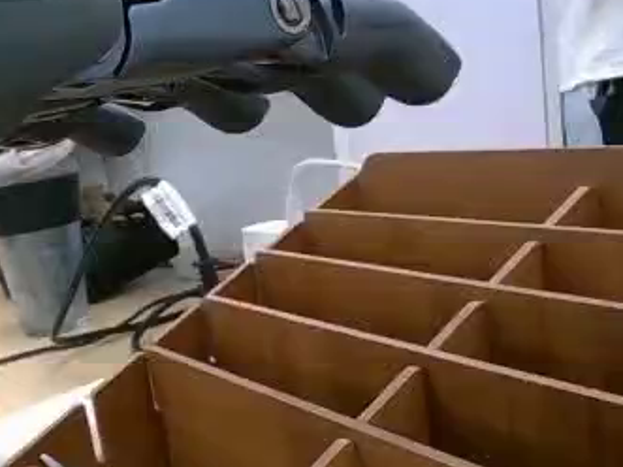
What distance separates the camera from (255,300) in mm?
247

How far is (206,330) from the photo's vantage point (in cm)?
23.7

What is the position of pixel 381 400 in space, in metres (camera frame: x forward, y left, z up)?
(0.172, -0.015, -0.036)

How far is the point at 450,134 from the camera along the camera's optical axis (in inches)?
18.02

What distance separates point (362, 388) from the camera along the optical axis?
0.626 ft

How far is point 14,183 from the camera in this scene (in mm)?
618

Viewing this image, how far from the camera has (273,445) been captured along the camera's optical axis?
0.189 metres

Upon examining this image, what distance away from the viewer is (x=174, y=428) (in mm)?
228

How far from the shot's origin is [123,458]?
229 mm

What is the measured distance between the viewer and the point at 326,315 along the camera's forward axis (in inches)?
8.92
